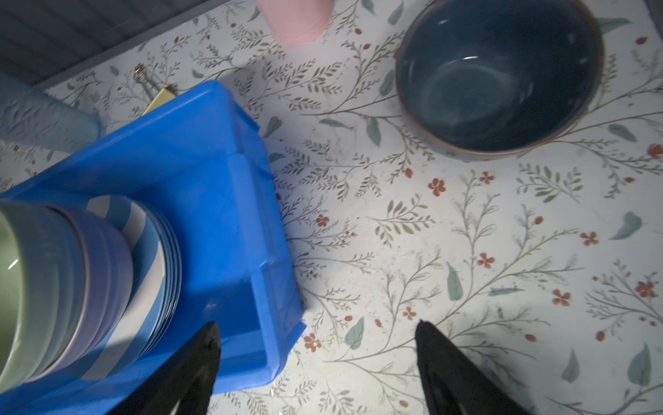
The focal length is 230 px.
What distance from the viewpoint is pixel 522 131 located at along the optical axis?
8.09 inches

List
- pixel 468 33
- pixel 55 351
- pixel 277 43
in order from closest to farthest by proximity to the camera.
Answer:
pixel 55 351, pixel 468 33, pixel 277 43

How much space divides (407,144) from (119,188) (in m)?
0.381

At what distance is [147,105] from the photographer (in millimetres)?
369

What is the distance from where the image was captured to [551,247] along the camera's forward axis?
0.211 meters

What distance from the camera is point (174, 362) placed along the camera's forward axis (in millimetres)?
72

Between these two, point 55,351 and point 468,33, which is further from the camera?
point 468,33

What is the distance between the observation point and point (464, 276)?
0.743 feet

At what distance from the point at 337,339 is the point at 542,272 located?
0.665ft

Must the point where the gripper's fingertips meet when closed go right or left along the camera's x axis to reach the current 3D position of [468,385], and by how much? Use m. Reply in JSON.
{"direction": "right", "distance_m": 0.042}

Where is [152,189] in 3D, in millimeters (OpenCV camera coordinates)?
(-242, -17, 338)

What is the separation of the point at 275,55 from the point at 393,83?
0.535 ft

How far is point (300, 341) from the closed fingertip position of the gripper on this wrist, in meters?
0.194

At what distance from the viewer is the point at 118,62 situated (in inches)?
15.75

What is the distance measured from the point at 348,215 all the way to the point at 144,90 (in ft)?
1.236

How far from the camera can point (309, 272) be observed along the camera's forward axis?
0.268m

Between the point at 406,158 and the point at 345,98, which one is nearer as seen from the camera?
the point at 406,158

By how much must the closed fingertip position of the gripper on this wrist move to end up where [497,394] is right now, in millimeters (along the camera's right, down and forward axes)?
(46, -5, -35)

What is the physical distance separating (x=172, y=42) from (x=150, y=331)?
39.3 cm

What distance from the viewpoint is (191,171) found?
324mm

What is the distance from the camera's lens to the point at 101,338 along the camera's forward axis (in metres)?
0.235

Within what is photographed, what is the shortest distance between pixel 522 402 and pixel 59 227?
17.07 inches

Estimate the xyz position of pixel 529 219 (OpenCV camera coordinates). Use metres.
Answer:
(0.198, 0.015, 0.218)

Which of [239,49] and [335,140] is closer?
[335,140]

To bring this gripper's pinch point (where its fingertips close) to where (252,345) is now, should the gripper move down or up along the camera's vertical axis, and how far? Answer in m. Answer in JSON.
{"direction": "down", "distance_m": 0.078}

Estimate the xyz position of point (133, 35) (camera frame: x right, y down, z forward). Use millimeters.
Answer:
(-341, -285, 425)

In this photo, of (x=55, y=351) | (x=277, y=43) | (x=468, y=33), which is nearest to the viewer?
(x=55, y=351)
